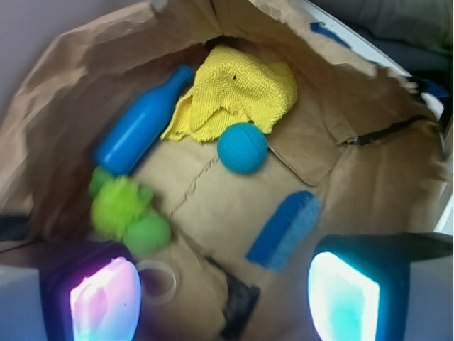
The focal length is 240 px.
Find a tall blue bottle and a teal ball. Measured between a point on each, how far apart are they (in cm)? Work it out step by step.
Tall blue bottle: pixel (142, 122), depth ≈ 19.3 cm
Teal ball: pixel (242, 148), depth ≈ 17.5 cm
Offset across the image ≈ 8.4 cm
Depth offset = 19.3 − 17.5 = 1.8 cm
Distance = √(offset across the image² + depth offset²) = √(8.4² + 1.8²) = 8.6 cm
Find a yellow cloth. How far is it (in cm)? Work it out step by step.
Position in the image: (238, 89)
Opposite edges: (192, 86), (274, 125)
Size in pixels = √((274 − 192)² + (125 − 86)²) = 91 px
True size ≈ 7.0 cm
Depth = focal length × true size / size in pixels = 240 × 7.0 / 91 = 18.5 cm
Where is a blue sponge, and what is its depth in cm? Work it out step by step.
Position in the image: (284, 230)
Opposite edges: (260, 265), (312, 194)
Size in pixels = √((312 − 260)² + (265 − 194)²) = 88 px
True size ≈ 7.0 cm
Depth = focal length × true size / size in pixels = 240 × 7.0 / 88 = 19.1 cm
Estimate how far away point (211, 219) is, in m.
0.204
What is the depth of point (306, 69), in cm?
19.5
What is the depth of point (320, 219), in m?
0.200
